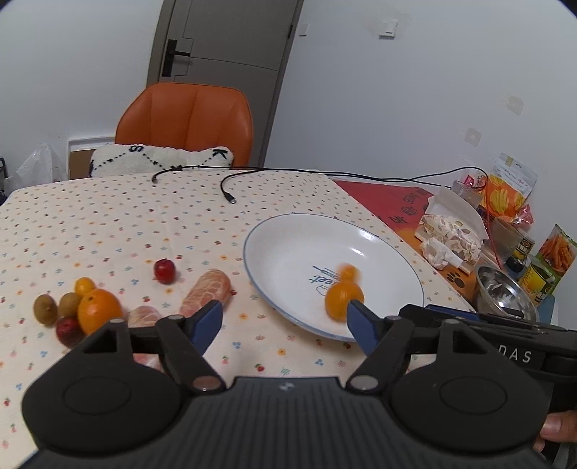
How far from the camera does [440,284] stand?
36.1 centimetres

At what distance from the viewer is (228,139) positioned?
2.695 ft

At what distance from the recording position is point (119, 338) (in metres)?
0.07

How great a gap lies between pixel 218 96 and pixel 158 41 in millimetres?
871

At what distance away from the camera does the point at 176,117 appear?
802 mm

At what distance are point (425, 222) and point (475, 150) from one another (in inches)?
19.85

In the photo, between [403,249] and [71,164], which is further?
[71,164]

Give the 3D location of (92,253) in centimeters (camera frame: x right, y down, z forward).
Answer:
(-22.9, 1.5, 25.6)

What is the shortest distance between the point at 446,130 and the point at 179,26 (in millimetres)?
1508

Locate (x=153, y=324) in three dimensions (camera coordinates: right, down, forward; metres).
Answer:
(-0.108, 0.067, 0.190)

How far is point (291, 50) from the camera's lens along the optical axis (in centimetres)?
148.3

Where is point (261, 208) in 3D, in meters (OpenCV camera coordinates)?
(-0.041, -0.053, 0.437)

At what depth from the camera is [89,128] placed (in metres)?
1.19

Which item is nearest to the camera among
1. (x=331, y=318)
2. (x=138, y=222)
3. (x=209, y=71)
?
(x=331, y=318)

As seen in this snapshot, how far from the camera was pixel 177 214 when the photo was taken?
0.37 metres

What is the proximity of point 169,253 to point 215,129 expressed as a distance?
67.3 cm

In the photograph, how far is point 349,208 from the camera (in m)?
0.53

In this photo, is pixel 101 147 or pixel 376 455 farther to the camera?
pixel 101 147

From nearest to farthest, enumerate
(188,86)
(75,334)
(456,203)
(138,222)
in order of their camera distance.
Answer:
1. (75,334)
2. (138,222)
3. (456,203)
4. (188,86)

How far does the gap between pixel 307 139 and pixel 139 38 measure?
1208 millimetres

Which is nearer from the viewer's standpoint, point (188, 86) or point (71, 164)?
point (188, 86)

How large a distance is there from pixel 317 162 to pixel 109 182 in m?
1.18

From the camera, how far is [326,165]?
1370 millimetres
